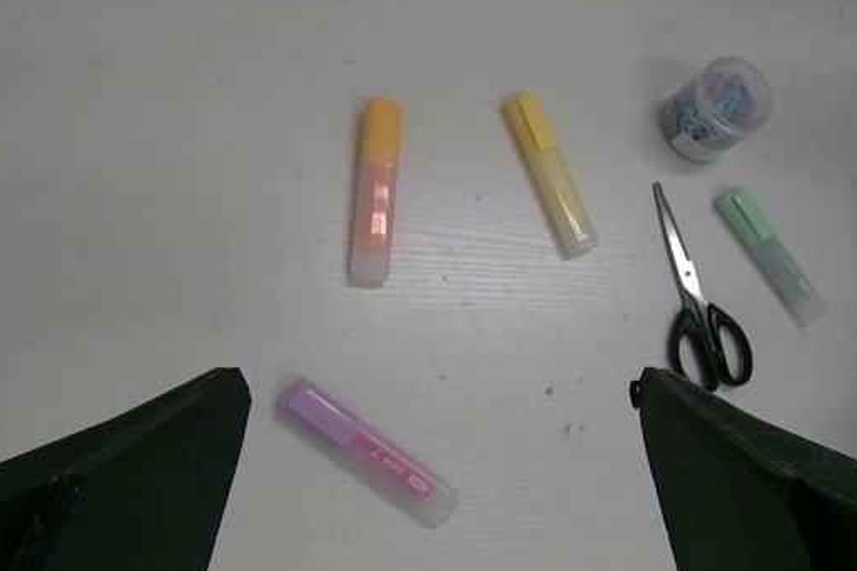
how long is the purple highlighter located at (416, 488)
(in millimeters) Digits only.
117

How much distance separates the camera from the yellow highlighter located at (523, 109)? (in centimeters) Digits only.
44.2

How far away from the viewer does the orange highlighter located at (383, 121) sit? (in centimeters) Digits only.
40.8

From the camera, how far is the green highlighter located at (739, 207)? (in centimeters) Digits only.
48.1

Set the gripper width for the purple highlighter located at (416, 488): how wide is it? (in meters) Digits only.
0.026

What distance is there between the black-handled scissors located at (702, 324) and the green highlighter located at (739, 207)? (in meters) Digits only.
0.095

